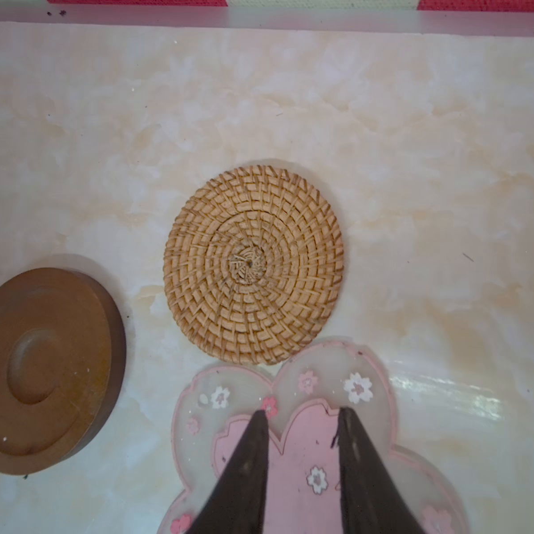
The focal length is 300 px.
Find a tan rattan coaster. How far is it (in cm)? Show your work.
Pixel: (254, 258)
Edge pixels: (253, 166), (253, 363)
Span in the image = 363 − 166 = 197 px
Real span ≈ 10.6 cm
Distance from the camera = focal length × real span / span in the image = 300 × 10.6 / 197 = 16.1 cm
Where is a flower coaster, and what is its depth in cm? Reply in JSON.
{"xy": [334, 375], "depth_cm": 15.7}
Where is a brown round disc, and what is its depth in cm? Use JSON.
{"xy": [41, 366], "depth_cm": 18.1}
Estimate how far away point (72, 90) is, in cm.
22.9
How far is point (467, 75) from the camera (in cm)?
17.8
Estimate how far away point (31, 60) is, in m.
0.24
